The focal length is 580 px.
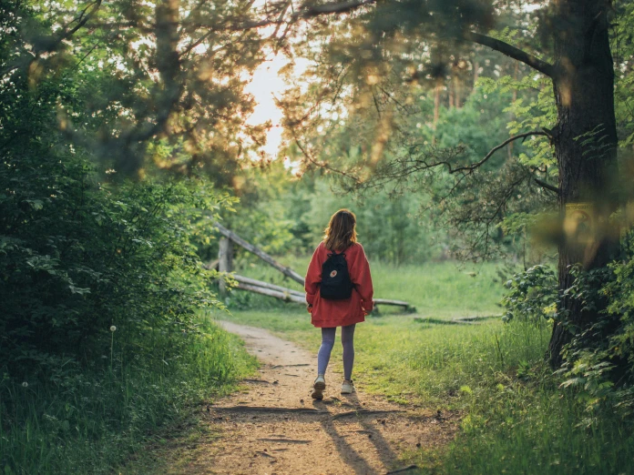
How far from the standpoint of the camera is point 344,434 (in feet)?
17.3

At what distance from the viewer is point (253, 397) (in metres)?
6.55

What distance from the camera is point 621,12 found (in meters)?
6.16

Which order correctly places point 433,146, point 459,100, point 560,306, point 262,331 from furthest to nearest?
point 459,100 → point 262,331 → point 433,146 → point 560,306

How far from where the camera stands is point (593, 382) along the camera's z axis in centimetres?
455

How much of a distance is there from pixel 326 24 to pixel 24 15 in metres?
3.17

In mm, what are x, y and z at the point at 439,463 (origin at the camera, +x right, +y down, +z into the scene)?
(927, 1713, 4403)

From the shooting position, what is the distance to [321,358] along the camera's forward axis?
21.3 ft

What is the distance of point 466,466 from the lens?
4.18m

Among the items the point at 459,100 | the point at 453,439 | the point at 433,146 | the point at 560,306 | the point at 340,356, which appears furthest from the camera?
the point at 459,100

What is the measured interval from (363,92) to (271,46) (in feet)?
3.09

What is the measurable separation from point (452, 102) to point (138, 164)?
2978cm

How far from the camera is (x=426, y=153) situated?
278 inches

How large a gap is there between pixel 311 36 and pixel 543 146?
13.2ft

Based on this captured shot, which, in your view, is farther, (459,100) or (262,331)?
(459,100)

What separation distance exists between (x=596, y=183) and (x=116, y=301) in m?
5.09

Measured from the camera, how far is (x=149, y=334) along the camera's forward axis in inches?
291

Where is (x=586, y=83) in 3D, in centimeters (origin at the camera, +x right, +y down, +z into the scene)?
(263, -151, 567)

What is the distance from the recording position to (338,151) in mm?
7188

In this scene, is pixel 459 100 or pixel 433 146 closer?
pixel 433 146

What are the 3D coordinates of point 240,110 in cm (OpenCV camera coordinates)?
(-70, -116, 533)

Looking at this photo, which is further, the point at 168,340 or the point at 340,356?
the point at 340,356

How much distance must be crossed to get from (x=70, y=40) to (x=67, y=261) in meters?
2.17
